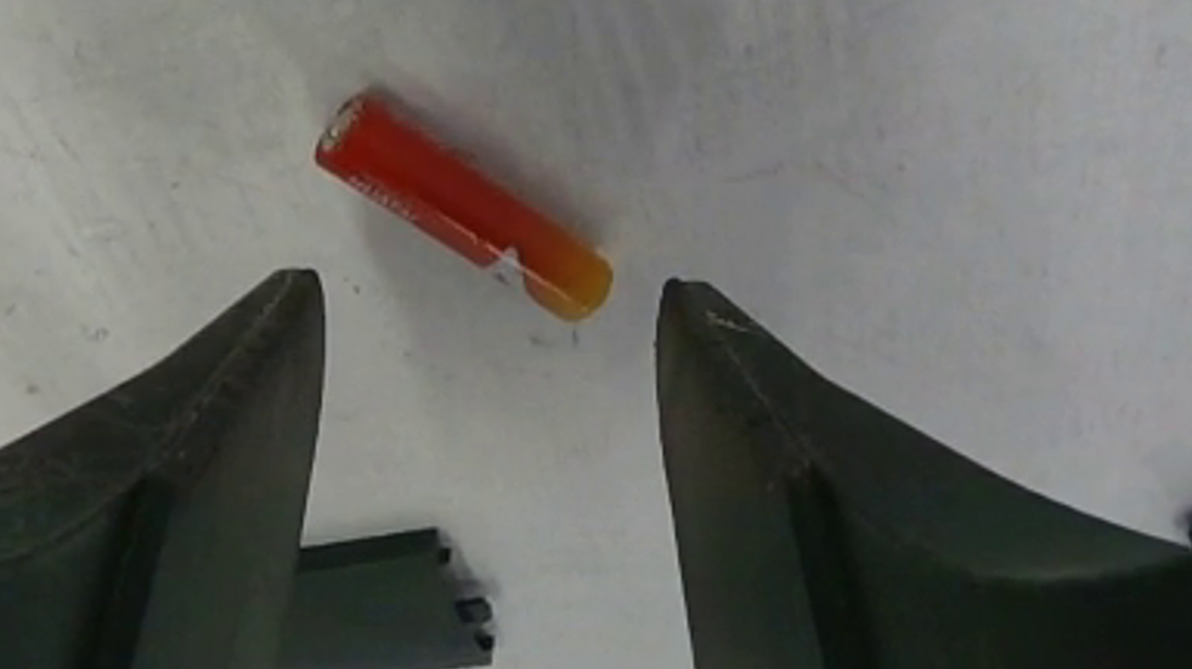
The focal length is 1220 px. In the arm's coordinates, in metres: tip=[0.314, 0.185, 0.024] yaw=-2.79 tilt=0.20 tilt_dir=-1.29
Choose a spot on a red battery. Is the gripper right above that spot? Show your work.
Red battery: at (373, 150)
Spot straight below the gripper: (483, 245)
Offset right in the image ≈ -0.013 m
Offset up in the image ≈ 0.013 m
Image right, in the arm's axes = (cos(yaw), sin(yaw)) = (cos(-2.79), sin(-2.79)) = (-0.939, -0.344)
Image up, in the arm's axes = (-sin(yaw), cos(yaw)) = (0.344, -0.939)
Move = offset right × image right + offset up × image up = -0.013 × (-0.939, -0.344) + 0.013 × (0.344, -0.939) = (0.017, -0.008) m
New position = tip + move = (0.314, 0.185) + (0.017, -0.008) = (0.331, 0.177) m
Distance to move = √(0.017² + (-0.008)²) = 0.019 m
Lined up (within 0.02 m)? 0.019 < 0.02, so yes
